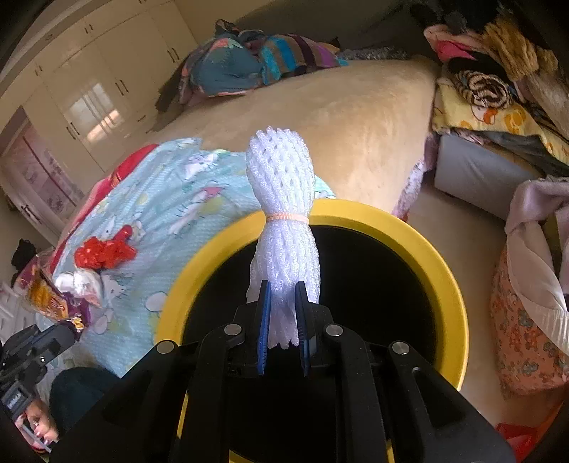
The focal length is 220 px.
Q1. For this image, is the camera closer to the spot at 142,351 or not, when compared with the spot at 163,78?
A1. yes

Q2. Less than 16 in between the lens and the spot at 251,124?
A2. no

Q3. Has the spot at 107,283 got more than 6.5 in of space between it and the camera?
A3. yes

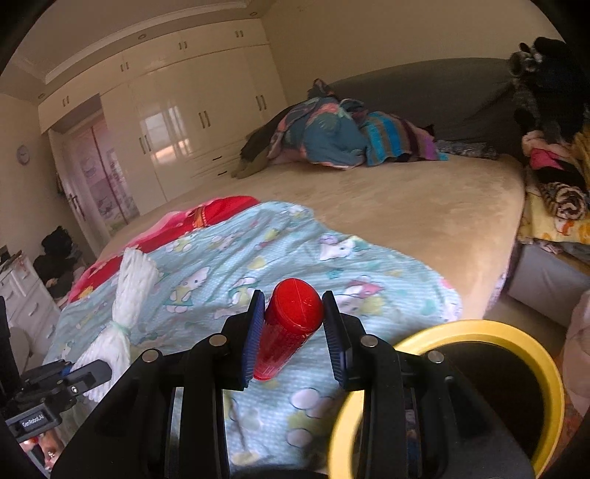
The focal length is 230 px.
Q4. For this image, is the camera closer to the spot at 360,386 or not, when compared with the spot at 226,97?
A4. yes

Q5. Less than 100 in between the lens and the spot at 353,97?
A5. yes

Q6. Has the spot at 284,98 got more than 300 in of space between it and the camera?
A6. no

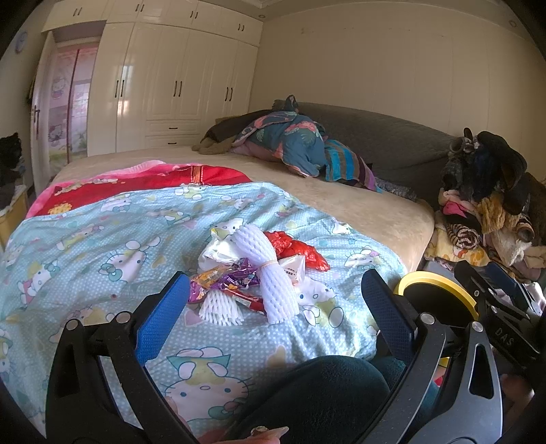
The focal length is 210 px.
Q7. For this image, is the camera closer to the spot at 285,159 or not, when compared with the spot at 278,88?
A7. yes

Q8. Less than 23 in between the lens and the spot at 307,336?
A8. yes

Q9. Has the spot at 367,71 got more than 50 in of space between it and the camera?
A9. yes

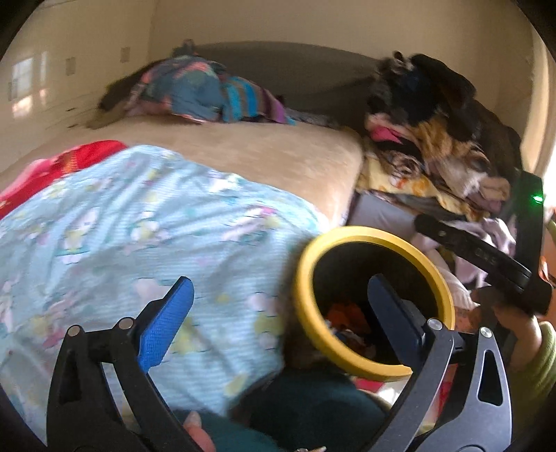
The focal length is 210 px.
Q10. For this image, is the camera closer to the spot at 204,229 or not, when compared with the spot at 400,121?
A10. yes

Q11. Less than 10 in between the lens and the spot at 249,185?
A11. no

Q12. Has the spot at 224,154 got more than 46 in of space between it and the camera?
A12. no

